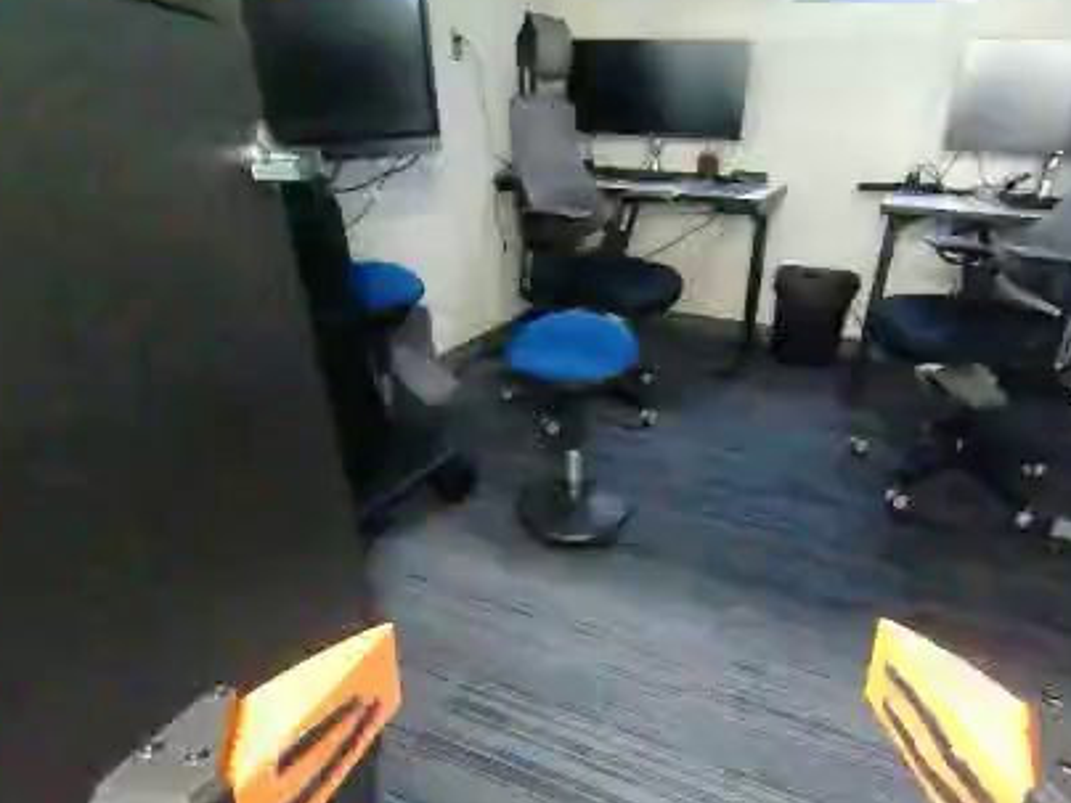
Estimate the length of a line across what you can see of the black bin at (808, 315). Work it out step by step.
True span ~ 30.8 cm
Edges: (776, 314), (844, 318)
Apparent span = sqrt((844 - 776)**2 + (318 - 314)**2) = 68 px
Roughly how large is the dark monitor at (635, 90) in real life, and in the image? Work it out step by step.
True span ~ 77.0 cm
Edges: (571, 90), (746, 90)
Apparent span = 746 - 571 = 175 px
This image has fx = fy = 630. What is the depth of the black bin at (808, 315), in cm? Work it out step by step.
Distance from the camera = focal length * true span / apparent span = 630 * 30.8 / 68 = 285.4 cm
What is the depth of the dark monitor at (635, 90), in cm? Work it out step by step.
Distance from the camera = focal length * true span / apparent span = 630 * 77.0 / 175 = 277.2 cm
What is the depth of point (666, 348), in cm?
309.3
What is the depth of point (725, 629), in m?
1.485
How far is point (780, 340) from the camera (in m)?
2.995
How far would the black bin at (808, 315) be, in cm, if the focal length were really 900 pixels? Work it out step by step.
Distance from the camera = focal length * true span / apparent span = 900 * 30.8 / 68 = 407.6 cm
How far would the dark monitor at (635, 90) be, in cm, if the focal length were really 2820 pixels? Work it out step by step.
Distance from the camera = focal length * true span / apparent span = 2820 * 77.0 / 175 = 1240.8 cm
